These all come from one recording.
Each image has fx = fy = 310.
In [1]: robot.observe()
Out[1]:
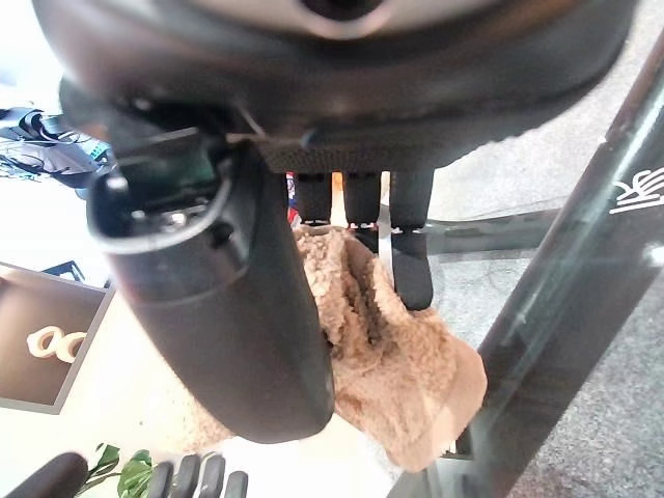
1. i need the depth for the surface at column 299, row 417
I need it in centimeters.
The depth is 8.1 cm.
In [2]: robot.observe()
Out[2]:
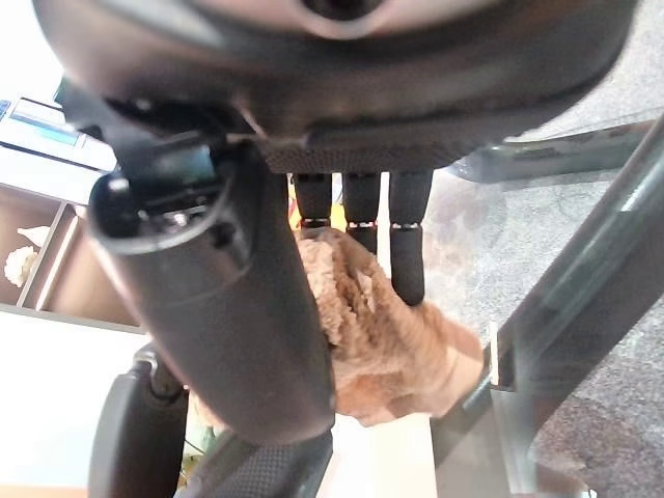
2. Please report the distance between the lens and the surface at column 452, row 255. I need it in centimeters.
Its depth is about 83.3 cm.
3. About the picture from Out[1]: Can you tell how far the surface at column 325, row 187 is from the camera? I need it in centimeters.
It's about 12.8 cm away.
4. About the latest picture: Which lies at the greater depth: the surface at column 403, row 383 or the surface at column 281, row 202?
I think the surface at column 403, row 383.
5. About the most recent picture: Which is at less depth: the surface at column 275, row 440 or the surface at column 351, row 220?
The surface at column 275, row 440, by the look of it.
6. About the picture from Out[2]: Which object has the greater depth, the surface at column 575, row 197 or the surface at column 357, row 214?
Looks like the surface at column 575, row 197.
